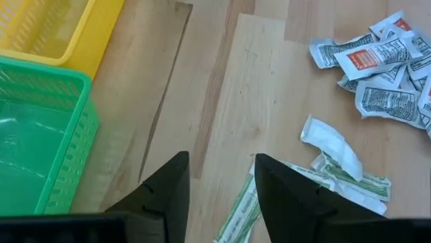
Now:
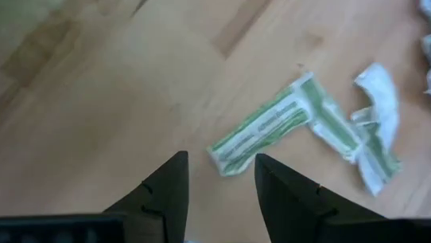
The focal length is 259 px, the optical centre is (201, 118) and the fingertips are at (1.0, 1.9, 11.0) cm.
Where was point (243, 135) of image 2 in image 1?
[234, 221]
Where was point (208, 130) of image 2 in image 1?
[209, 227]
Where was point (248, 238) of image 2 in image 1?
out of view
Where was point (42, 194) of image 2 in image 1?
out of view
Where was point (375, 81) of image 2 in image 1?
[316, 133]
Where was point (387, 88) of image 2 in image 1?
[328, 133]
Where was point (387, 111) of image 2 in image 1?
[338, 149]
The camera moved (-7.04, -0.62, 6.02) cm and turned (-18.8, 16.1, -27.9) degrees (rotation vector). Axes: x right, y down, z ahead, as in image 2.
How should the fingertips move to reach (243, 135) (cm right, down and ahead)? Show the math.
Same point in image 1: (234, 221)
Lens distortion: small
With the camera's turn undone = (234, 221) rotated by (18.8, -16.1, 27.9) degrees = (133, 121)
Parallax in x = 133 - 243 = -110 px
Pixels from centre = 133 - 201 = -68 px
Depth = (focal length * move right - pixels from centre * move ahead) / parallax = (259 * (-7.04) - (-68) * 6.02) / (-110) = (-1823.36 - (-409.36)) / (-110) = -1414 / (-110) = 12.9 cm
Right of the camera = (x - centre x) * depth / focal length = (243 - 201) * 12.9 / 259 = 2.1 cm
Down from the camera = (y - centre y) * depth / focal length = (135 - 118) * 12.9 / 259 = 0.8 cm
Offset = (right, down, depth) - fingertips = (2.1, 0.8, 12.9) - (1.0, 1.9, 11.0) = (1.1, -1.1, 1.9) cm
Would the fingertips close on that exact spot? no
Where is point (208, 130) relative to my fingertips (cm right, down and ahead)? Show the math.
Same point in image 1: (209, 227)
Lens distortion: small
With the camera's turn undone = (209, 227) rotated by (18.8, -16.1, 27.9) degrees = (108, 116)
Parallax in x = 108 - 208 = -100 px
Pixels from centre = 108 - 201 = -93 px
Depth = (focal length * move right - pixels from centre * move ahead) / parallax = (259 * (-7.04) - (-93) * 6.02) / (-100) = (-1823.36 - (-559.86)) / (-100) = -1263.5 / (-100) = 12.6 cm
Right of the camera = (x - centre x) * depth / focal length = (208 - 201) * 12.6 / 259 = 0.3 cm
Down from the camera = (y - centre y) * depth / focal length = (130 - 118) * 12.6 / 259 = 0.6 cm
Offset = (right, down, depth) - fingertips = (0.3, 0.6, 12.6) - (1.0, 1.9, 11.0) = (-0.7, -1.3, 1.6) cm
Would the fingertips close on that exact spot? no
